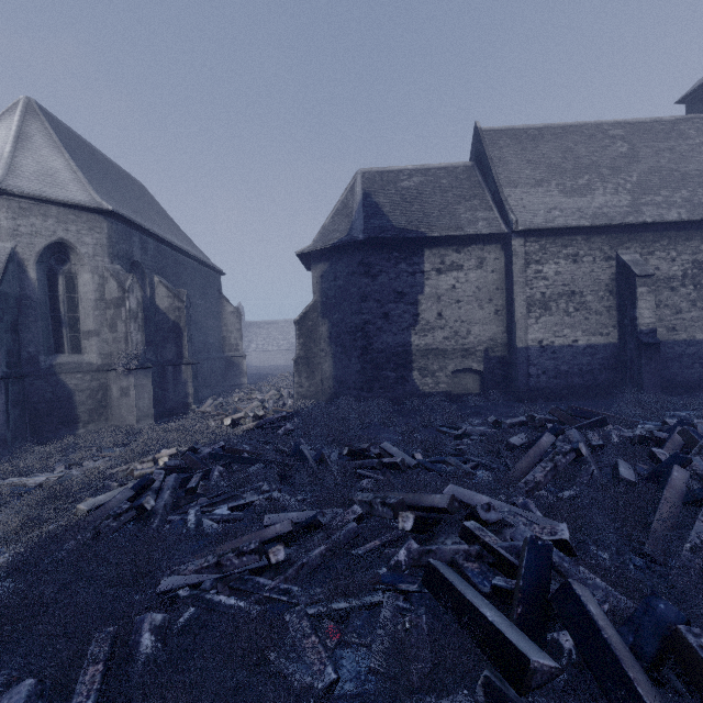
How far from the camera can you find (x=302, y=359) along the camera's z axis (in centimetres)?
1675

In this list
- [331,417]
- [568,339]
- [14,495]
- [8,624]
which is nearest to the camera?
[8,624]

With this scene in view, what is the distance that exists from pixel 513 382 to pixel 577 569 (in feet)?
40.7

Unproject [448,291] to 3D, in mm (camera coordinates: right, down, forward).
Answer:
(4116, -2535, 14883)

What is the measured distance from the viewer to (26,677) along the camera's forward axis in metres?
2.56

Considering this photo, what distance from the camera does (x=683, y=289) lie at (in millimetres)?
14070

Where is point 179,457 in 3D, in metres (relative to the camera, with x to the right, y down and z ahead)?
(-3.88, 2.39, 7.93)

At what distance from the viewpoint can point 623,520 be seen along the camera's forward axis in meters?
4.32

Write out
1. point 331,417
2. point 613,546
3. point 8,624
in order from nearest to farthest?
point 8,624
point 613,546
point 331,417

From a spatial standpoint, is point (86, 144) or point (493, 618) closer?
point (493, 618)

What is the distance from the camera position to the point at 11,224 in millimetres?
10172

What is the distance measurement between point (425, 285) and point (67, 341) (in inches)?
515

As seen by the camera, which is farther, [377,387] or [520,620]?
[377,387]

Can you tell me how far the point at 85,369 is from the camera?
11.4m

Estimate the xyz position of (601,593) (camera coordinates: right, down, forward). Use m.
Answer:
(2.16, 2.10, 3.04)

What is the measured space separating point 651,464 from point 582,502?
2.21 meters

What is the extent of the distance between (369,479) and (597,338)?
12.9m

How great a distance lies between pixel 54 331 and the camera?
11148 mm

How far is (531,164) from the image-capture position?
1619 cm

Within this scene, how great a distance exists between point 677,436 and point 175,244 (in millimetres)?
18393

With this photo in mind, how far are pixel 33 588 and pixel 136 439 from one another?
6735 millimetres

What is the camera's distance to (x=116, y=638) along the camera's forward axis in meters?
2.82
